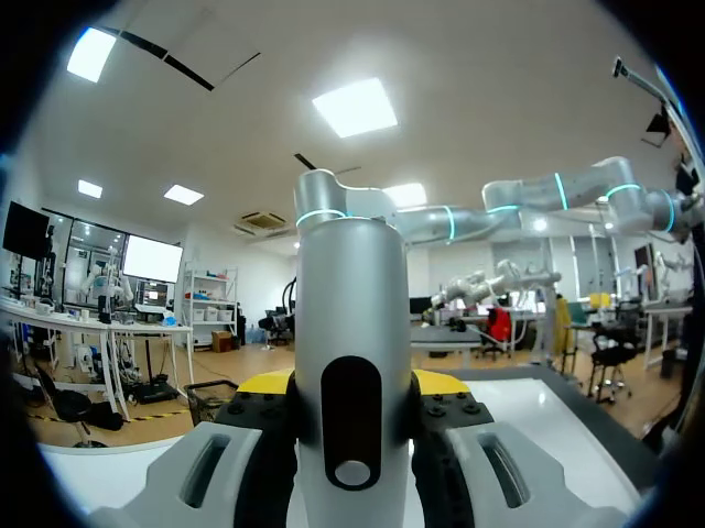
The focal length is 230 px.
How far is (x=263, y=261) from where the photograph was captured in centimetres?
549.8

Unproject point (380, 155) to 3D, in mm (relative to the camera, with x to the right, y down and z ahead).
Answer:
(256, -1334, 2422)

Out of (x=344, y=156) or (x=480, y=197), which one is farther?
(x=480, y=197)

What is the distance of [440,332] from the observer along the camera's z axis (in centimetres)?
190.2

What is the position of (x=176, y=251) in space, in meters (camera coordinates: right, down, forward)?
(-1.750, -0.202, 1.748)

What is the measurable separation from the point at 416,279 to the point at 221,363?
4.026 meters

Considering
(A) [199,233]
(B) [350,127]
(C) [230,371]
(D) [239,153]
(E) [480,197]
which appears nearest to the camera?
(B) [350,127]

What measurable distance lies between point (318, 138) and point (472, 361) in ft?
12.786

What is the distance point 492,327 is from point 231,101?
466.2cm

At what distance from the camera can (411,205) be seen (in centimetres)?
365.4

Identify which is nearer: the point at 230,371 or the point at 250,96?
the point at 250,96

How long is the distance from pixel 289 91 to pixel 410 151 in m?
1.455

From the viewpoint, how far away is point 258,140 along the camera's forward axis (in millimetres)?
2021

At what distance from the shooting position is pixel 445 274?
15.329 feet

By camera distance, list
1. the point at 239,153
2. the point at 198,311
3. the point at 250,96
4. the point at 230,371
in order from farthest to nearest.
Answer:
the point at 198,311
the point at 230,371
the point at 239,153
the point at 250,96

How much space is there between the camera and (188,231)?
3912mm

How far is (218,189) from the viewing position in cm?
288.8

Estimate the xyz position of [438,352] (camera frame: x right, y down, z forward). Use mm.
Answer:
(1498, 1492, 3970)

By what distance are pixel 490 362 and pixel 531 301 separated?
145.0 cm

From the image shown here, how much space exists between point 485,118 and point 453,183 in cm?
128.8

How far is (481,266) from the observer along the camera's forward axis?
14.652 feet

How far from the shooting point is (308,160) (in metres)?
2.466

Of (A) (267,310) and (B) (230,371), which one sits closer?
(B) (230,371)
